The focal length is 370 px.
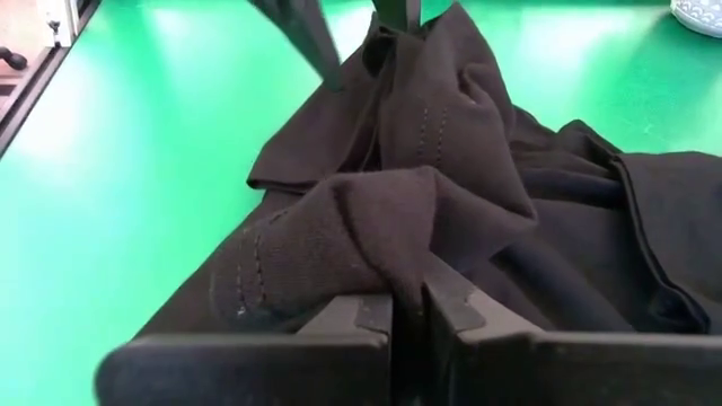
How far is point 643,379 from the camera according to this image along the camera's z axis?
0.03 m

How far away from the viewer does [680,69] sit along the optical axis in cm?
34.1

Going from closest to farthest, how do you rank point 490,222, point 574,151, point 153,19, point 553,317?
point 490,222 → point 553,317 → point 574,151 → point 153,19

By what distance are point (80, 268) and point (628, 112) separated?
15.87 inches

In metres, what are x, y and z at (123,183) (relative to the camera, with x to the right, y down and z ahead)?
(-0.149, -0.012, 0.229)

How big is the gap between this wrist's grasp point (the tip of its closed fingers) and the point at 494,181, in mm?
50

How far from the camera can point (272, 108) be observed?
10.92 inches

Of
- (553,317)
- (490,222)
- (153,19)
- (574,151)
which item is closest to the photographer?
(490,222)

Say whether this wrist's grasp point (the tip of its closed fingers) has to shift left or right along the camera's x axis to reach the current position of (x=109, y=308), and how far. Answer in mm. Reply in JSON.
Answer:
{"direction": "left", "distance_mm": 136}

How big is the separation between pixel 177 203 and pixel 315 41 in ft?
0.43

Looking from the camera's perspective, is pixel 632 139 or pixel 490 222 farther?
pixel 632 139

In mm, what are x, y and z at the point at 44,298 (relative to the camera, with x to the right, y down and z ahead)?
(-160, 49, 184)

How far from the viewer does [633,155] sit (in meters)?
0.22

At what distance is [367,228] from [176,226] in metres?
0.17

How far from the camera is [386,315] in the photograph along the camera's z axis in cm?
6.3

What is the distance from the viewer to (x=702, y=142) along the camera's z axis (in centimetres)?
28.1

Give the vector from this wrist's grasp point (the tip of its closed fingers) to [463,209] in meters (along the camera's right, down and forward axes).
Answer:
(0.023, -0.016, 0.006)

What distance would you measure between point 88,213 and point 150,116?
8.7 cm

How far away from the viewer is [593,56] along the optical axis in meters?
0.34

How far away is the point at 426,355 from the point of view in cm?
7.7

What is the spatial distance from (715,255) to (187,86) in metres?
0.35

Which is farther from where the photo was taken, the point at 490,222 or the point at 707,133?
the point at 707,133

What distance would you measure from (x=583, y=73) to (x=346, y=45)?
0.22m

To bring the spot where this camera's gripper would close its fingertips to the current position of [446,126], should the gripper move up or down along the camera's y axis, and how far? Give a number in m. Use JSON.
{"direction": "up", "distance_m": 0.046}

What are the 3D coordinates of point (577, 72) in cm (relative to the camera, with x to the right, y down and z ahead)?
(19.9, -11.7, 32.9)

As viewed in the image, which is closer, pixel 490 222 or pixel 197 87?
pixel 490 222

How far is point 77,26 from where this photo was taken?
32.8cm
